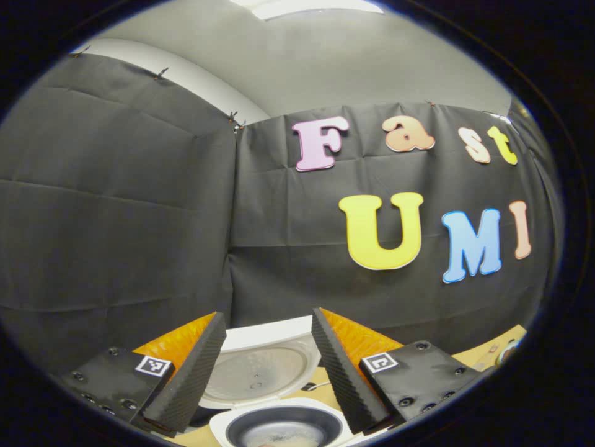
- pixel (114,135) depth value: 41.7 cm
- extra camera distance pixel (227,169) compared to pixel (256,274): 18.9 cm
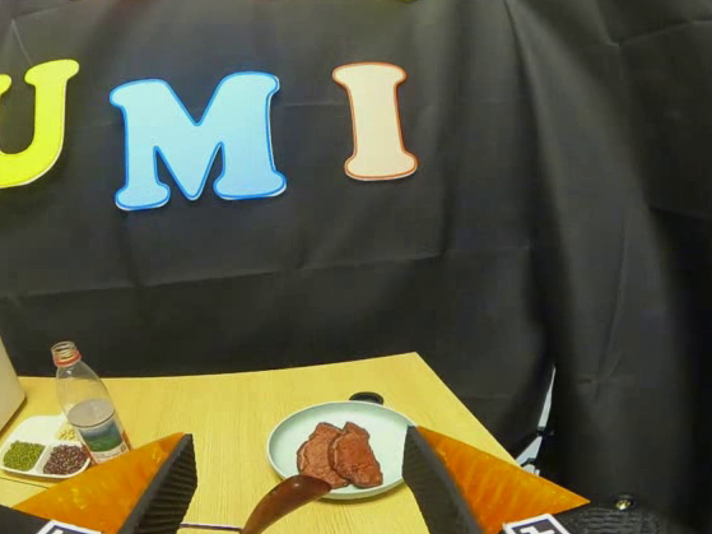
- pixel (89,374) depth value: 37.1 cm
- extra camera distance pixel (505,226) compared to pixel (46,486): 55.5 cm
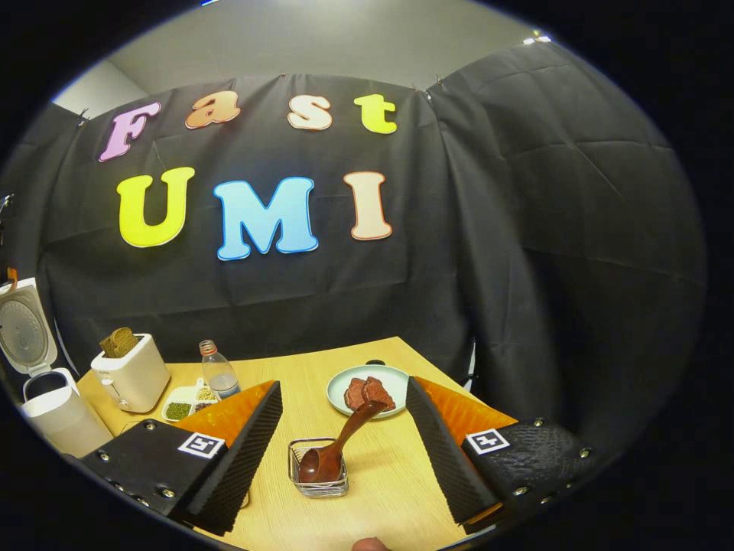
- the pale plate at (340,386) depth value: 53.5 cm
